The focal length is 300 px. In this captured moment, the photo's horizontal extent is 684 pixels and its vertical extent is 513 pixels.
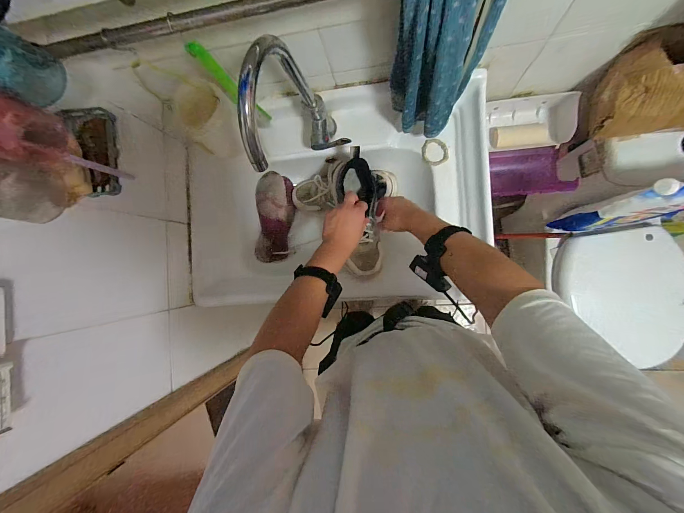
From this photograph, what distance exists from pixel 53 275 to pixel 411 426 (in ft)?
1.698

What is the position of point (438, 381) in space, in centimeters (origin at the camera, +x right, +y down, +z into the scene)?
(10.7, 13.9, 33.3)

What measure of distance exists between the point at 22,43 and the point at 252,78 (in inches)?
9.98

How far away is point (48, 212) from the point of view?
37.2 cm

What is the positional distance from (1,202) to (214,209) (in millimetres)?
402

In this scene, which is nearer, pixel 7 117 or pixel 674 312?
pixel 7 117

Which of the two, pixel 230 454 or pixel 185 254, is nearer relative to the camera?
pixel 230 454

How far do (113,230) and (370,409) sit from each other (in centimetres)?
52.5

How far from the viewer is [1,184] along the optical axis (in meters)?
0.322

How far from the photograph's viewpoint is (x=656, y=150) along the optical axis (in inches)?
25.06

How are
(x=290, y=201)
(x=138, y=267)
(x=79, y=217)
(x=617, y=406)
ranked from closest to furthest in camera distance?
(x=617, y=406) → (x=79, y=217) → (x=138, y=267) → (x=290, y=201)

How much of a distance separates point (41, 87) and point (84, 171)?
0.103 m

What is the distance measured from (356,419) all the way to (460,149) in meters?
0.593

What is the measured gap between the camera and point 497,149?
2.776 ft

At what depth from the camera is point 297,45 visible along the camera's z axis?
1.759 feet

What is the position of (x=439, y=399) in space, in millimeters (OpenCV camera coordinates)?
(99, 146, 305)

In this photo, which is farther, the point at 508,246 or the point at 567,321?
the point at 508,246

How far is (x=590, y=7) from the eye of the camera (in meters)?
0.485

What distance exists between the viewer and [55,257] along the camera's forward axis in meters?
0.430

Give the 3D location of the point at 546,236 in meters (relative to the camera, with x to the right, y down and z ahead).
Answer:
(0.677, -0.066, 0.991)

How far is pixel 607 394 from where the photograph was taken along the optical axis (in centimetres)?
22.6

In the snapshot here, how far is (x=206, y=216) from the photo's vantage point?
71.3cm

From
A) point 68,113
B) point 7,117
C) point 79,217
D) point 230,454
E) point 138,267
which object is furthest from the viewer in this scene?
point 138,267
